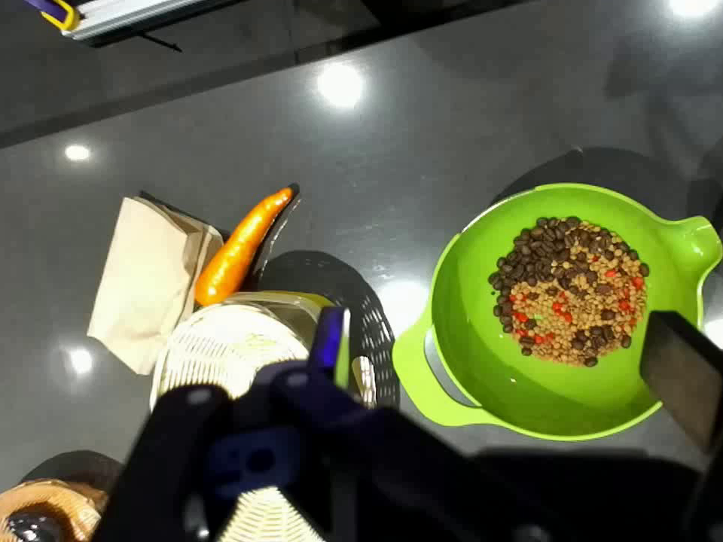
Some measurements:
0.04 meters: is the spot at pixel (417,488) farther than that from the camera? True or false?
True
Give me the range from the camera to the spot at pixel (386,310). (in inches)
Around 20.6 inches
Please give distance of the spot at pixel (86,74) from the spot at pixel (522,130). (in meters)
Around 1.358 meters
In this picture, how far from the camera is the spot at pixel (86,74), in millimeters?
Around 1465 millimeters
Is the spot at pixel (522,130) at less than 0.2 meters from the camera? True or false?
False
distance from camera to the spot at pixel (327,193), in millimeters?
Around 528 millimeters
